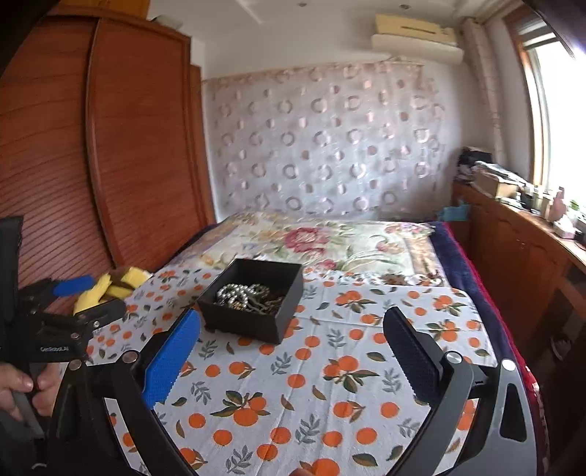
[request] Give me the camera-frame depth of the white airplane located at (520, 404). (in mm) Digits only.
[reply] Not visible
